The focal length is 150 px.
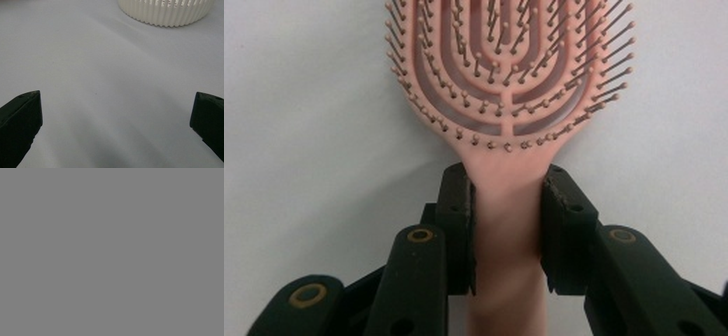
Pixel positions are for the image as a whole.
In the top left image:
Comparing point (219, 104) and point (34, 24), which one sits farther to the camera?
point (34, 24)

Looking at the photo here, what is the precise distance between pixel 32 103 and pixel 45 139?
7.9 cm

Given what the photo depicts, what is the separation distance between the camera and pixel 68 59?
20.0 cm

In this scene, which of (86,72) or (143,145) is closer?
(143,145)

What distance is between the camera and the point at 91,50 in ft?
0.68

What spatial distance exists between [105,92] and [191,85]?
3.55 inches

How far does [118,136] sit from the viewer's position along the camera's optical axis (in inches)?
5.45

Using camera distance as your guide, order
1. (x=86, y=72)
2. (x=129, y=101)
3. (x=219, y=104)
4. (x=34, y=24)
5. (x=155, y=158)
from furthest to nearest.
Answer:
1. (x=34, y=24)
2. (x=86, y=72)
3. (x=129, y=101)
4. (x=155, y=158)
5. (x=219, y=104)

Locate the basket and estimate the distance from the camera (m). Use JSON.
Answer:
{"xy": [166, 11], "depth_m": 0.205}

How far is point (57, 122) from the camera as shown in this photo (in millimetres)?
149

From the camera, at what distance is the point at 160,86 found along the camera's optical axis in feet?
0.55

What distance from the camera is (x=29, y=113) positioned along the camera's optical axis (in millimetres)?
73

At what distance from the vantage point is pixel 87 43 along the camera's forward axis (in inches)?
8.55

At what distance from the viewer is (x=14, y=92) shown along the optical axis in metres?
0.17

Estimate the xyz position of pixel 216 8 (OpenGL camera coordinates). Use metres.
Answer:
(0.161, 0.116, -0.246)

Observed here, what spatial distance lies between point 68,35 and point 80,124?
0.15 metres

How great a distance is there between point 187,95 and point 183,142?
0.05m

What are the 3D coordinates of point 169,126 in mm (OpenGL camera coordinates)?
(51, -38, -142)
